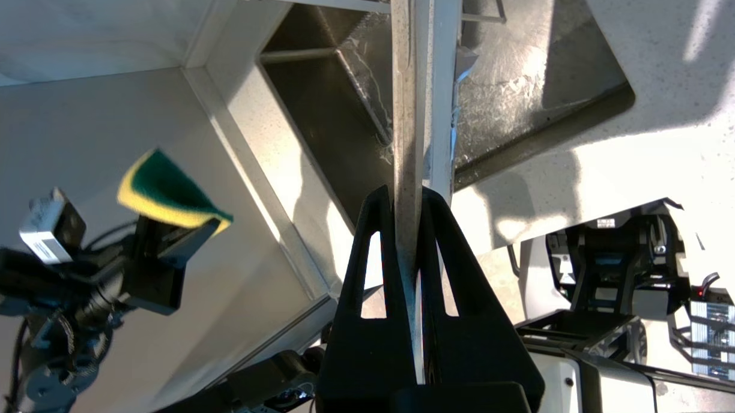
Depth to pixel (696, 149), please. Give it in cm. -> 37.7 cm
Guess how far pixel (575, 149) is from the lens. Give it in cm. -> 44.6 cm
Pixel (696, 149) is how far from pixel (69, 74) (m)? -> 0.989 m
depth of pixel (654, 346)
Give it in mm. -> 1081 mm
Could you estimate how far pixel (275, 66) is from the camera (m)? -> 0.886 m
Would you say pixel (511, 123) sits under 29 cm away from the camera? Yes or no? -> No
